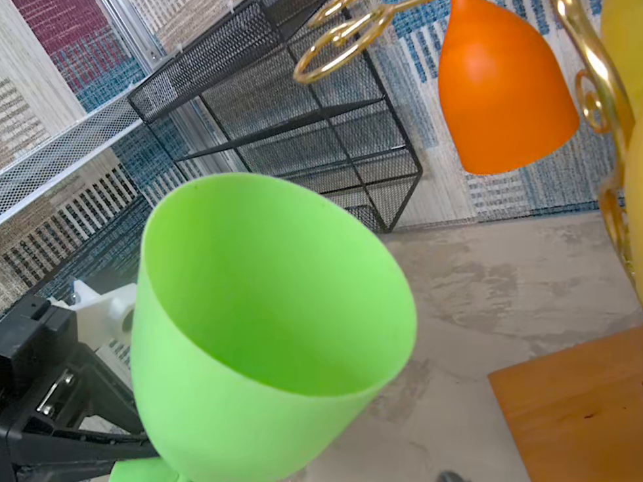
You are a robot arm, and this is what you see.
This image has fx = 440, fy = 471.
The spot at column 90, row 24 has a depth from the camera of 28.2 inches.
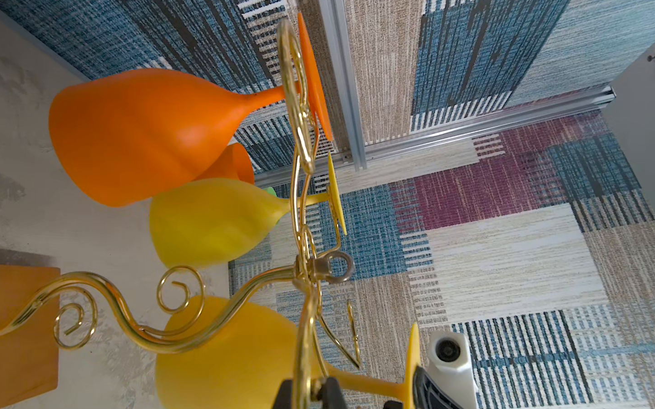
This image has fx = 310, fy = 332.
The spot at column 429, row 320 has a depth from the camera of 27.0 inches.
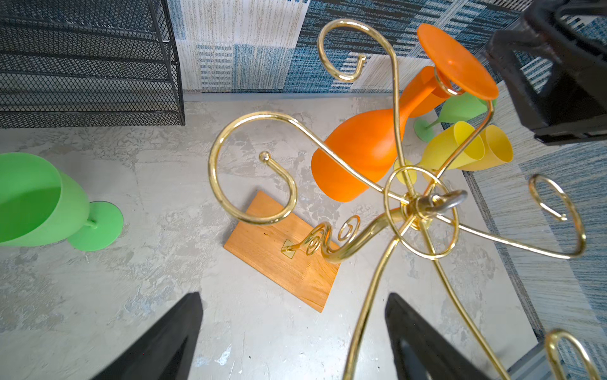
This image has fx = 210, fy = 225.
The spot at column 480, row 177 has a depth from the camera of 26.3 inches.
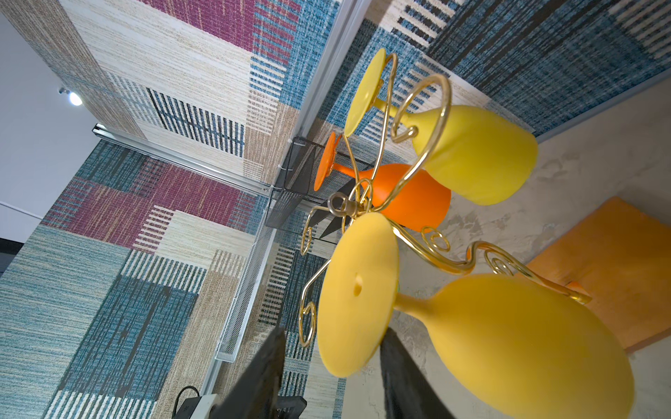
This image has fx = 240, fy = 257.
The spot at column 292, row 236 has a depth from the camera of 34.6 inches.
